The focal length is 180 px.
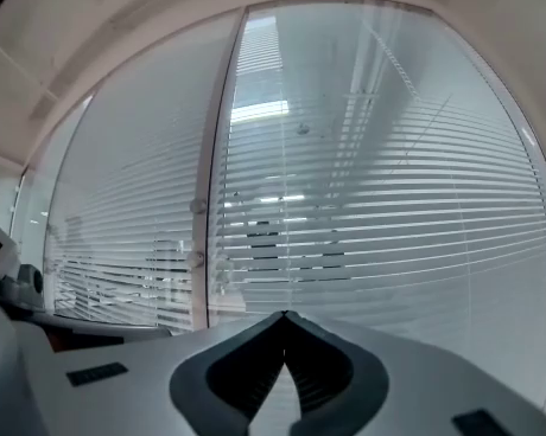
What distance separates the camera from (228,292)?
1.066ft

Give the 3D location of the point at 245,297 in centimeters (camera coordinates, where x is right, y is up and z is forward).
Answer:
(-5.3, -14.9, 31.7)

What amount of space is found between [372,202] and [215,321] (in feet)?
1.25

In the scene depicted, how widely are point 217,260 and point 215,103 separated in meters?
0.41

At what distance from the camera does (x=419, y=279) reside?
10.06 inches

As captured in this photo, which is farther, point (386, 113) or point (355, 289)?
point (386, 113)

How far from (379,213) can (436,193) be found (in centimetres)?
14.0

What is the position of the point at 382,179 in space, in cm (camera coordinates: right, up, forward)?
(21.5, 7.8, 31.2)

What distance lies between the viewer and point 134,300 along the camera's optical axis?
0.36m

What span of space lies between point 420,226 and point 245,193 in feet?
1.16

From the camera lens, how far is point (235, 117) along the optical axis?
420 millimetres

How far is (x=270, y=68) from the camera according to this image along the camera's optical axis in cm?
44.7

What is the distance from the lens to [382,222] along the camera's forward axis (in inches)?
11.63

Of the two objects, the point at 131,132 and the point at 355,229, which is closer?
the point at 355,229

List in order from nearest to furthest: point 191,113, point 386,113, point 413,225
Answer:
1. point 413,225
2. point 386,113
3. point 191,113

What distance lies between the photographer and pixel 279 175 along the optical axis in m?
0.36

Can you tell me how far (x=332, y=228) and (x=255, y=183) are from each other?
17.8 centimetres

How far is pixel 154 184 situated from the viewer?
0.42 m

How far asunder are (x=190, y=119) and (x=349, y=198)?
0.47 meters

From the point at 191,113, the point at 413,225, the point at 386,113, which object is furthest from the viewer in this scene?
the point at 191,113

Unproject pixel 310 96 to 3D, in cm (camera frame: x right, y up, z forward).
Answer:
(8.9, 30.4, 39.2)

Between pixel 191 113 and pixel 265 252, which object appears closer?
pixel 265 252

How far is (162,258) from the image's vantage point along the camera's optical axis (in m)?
0.37
